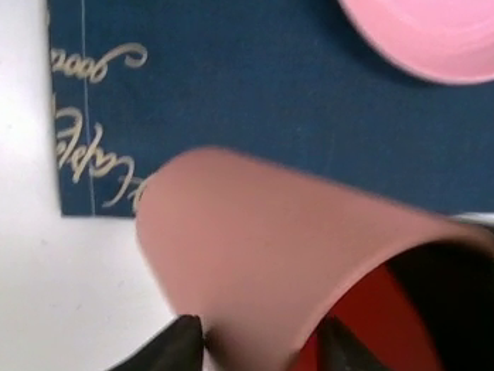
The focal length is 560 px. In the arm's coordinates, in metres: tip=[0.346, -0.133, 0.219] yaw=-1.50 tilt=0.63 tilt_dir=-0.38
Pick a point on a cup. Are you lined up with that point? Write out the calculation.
Cup: pixel (263, 258)
Spot straight below the gripper: (259, 325)
Offset right in the image ≈ 0.001 m
Offset up in the image ≈ 0.019 m
Image right, in the arm's axes = (cos(yaw), sin(yaw)) = (cos(-1.50), sin(-1.50)) = (0.071, -0.997)
Image up, in the arm's axes = (-sin(yaw), cos(yaw)) = (0.997, 0.071)
Move = offset right × image right + offset up × image up = 0.001 × (0.071, -0.997) + 0.019 × (0.997, 0.071) = (0.019, 0.000) m
Goal = tip + move = (0.346, -0.133) + (0.019, 0.000) = (0.365, -0.133) m
Length of the move = √(0.019² + 0.000²) = 0.019 m
Lined up (within 0.02 m)? 0.019 < 0.02, so yes
